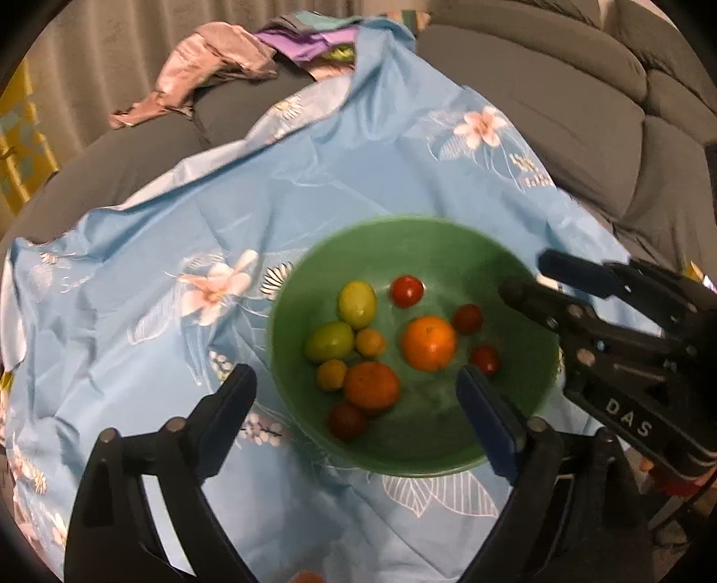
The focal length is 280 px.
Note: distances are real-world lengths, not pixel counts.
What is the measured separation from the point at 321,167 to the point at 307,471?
1.431ft

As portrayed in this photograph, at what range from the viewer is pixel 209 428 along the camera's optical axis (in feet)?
0.224

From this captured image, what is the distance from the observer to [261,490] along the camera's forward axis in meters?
0.165

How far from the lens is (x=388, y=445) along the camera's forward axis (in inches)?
7.16

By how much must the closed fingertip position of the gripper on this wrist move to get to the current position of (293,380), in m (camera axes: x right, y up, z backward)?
(-0.046, -0.026, -0.049)

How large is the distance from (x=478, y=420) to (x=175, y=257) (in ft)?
1.321

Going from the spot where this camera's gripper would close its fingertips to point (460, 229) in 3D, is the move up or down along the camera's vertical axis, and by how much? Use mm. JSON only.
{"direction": "up", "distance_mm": 92}

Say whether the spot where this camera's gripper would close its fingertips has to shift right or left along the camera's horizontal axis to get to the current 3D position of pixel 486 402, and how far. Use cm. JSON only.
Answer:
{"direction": "right", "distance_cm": 4.3}

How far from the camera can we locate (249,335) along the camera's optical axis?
0.798ft

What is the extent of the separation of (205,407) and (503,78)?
760 millimetres

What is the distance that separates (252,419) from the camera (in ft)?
0.585

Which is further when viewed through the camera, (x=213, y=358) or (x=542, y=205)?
(x=542, y=205)

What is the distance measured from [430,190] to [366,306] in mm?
256

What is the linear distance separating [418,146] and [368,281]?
0.373 meters

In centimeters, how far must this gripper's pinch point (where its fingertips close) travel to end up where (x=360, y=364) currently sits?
7.5

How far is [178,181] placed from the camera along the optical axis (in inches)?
15.68

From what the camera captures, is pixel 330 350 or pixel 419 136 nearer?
pixel 330 350

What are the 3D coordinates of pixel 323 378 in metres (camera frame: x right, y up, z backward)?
(-0.029, -0.067, -0.208)

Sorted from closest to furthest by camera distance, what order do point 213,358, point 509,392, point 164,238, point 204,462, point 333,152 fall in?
point 204,462 < point 509,392 < point 213,358 < point 164,238 < point 333,152

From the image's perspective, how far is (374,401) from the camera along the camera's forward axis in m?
0.184

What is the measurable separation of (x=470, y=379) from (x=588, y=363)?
0.152 feet

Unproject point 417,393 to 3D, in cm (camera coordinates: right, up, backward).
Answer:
(4.7, -8.3, -21.3)

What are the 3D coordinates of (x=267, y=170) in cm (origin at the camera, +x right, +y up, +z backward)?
(-16.4, 21.9, -43.4)

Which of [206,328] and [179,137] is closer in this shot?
[206,328]

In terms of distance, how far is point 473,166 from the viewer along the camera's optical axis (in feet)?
1.470

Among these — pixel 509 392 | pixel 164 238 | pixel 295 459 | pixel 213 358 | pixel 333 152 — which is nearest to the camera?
pixel 295 459

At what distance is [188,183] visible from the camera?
1.368 ft
